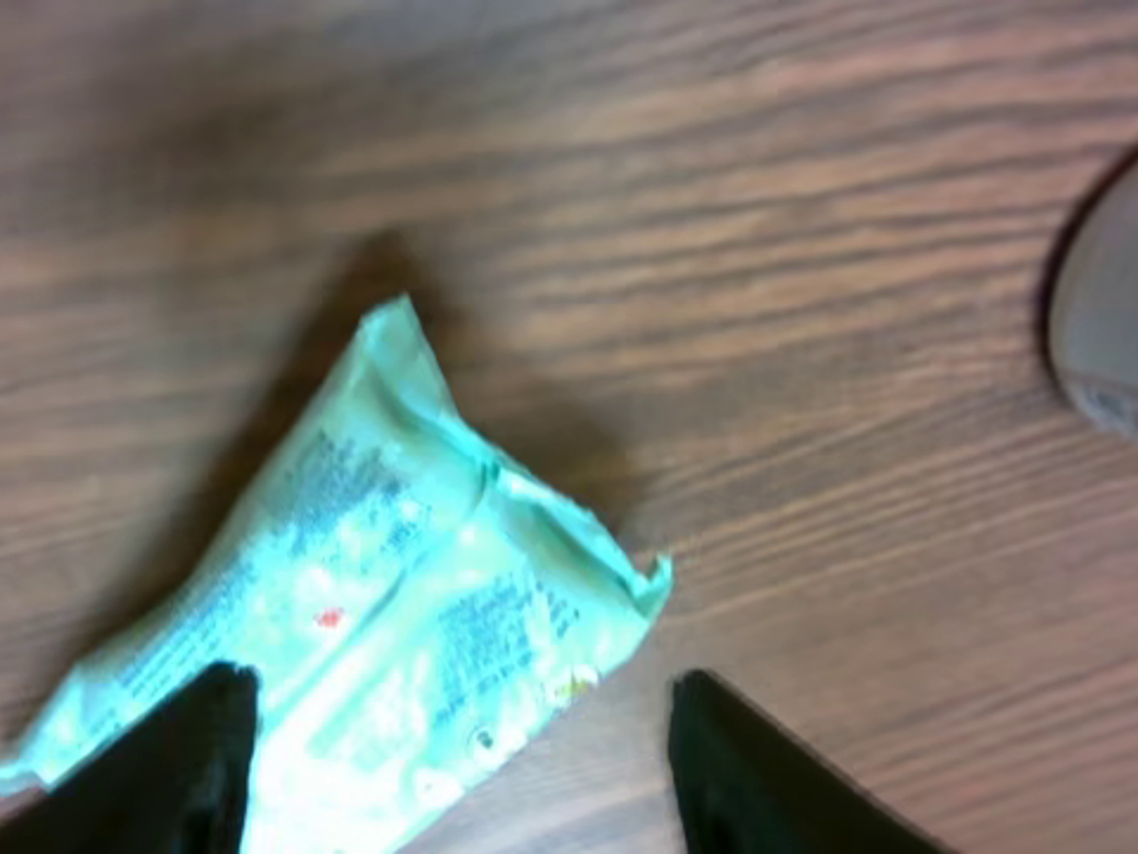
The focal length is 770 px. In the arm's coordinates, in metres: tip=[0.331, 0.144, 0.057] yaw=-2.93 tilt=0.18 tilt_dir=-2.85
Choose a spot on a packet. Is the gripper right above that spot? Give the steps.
Packet: pixel (423, 594)
Where the gripper would land: (429, 544)
Error right in the picture ≈ -0.001 m
Error up in the picture ≈ -0.011 m
Picture right, in the arm's axes = (cos(yaw), sin(yaw)) = (cos(-2.93), sin(-2.93)) = (-0.978, -0.210)
Picture up, in the arm's axes = (-sin(yaw), cos(yaw)) = (0.210, -0.978)
Move = error right × picture right + error up × picture up = -0.001 × (-0.978, -0.210) + (-0.011) × (0.210, -0.978) = (-0.001, 0.011) m
Goal = tip + move = (0.331, 0.144) + (-0.001, 0.011) = (0.330, 0.155) m
Length of the move = √((-0.001)² + 0.011²) = 0.011 m
Lined up (within 0.02 m)? 0.011 < 0.02, so yes
